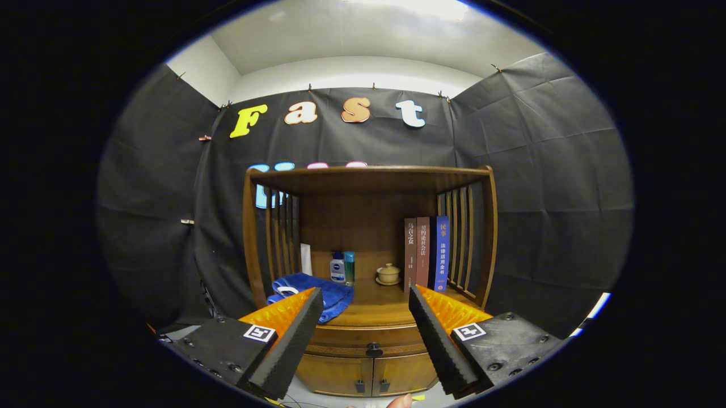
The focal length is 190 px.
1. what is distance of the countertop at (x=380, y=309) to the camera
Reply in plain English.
The countertop at (x=380, y=309) sits 0.422 m from the camera.
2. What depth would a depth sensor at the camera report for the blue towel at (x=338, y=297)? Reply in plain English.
The depth at the blue towel at (x=338, y=297) is 0.413 m.
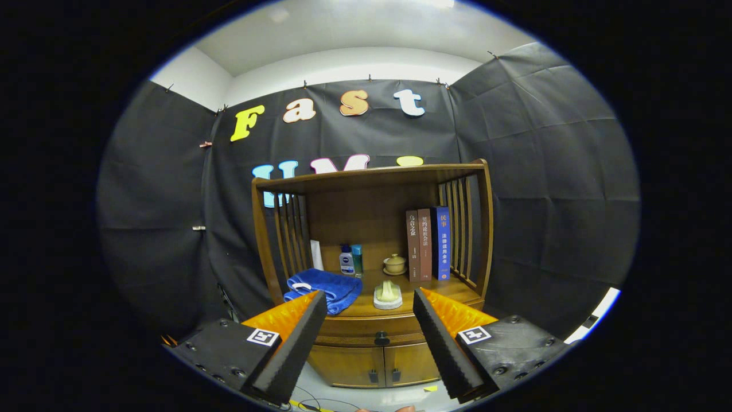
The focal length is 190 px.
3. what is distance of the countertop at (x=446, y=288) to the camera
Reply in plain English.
The countertop at (x=446, y=288) sits 0.468 m from the camera.
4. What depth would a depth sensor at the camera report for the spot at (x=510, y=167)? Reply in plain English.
The depth at the spot at (x=510, y=167) is 0.763 m.
